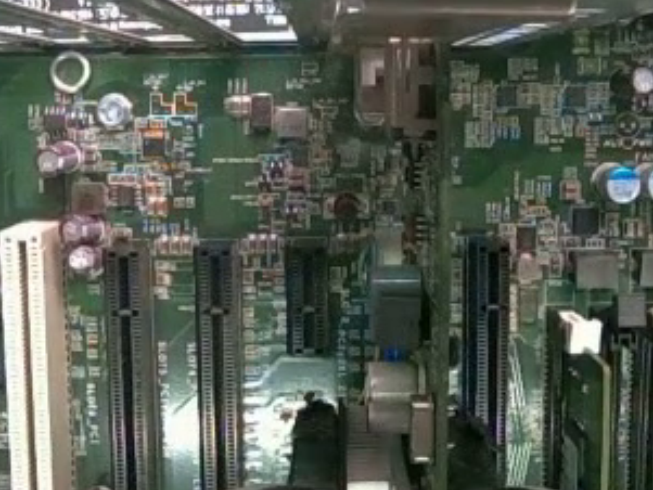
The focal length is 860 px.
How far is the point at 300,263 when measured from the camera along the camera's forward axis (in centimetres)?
19.3

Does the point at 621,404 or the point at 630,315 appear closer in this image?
the point at 630,315

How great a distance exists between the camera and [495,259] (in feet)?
0.63

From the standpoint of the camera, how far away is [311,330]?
0.20 meters

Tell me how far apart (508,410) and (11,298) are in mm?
116

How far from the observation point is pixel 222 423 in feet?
0.67

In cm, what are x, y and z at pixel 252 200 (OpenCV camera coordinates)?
(-1.7, -1.0, 19.7)

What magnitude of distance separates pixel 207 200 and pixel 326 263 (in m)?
0.03

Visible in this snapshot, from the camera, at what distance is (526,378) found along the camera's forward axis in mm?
203

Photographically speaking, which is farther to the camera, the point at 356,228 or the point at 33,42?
the point at 356,228

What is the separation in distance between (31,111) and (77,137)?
0.01 metres

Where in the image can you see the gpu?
(389, 356)

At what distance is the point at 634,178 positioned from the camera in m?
0.19

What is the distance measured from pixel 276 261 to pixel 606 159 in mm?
80

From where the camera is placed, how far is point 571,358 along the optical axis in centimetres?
18.7

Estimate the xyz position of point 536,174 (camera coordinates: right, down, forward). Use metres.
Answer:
(0.049, -0.016, 0.196)

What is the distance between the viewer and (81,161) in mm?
195
